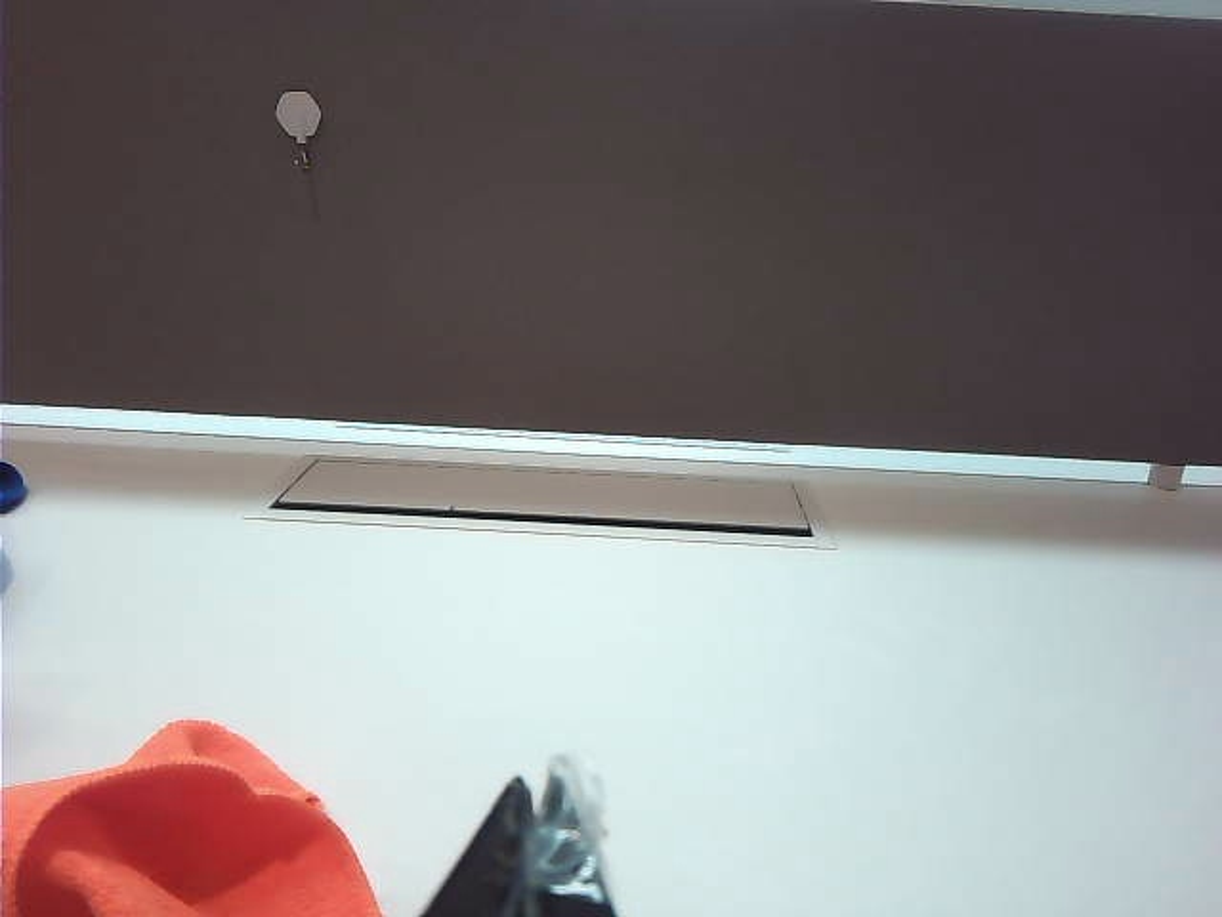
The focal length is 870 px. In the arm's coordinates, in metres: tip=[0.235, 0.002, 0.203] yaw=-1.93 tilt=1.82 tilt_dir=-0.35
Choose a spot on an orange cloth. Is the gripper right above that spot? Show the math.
Orange cloth: at (193, 830)
Spot straight below the gripper: below the picture
Offset right in the picture ≈ -0.124 m
Offset up in the picture ≈ 0.147 m
Picture right, in the arm's axes = (cos(yaw), sin(yaw)) = (cos(-1.93), sin(-1.93)) = (-0.352, -0.936)
Picture up, in the arm's axes = (-sin(yaw), cos(yaw)) = (0.936, -0.352)
Move = offset right × picture right + offset up × picture up = -0.124 × (-0.352, -0.936) + 0.147 × (0.936, -0.352) = (0.181, 0.064) m
Goal = tip + move = (0.235, 0.002) + (0.181, 0.064) = (0.416, 0.066) m
Length of the move = √(0.181² + 0.064²) = 0.192 m
Lined up (within 0.02 m)? 0.192 ≥ 0.02, so no
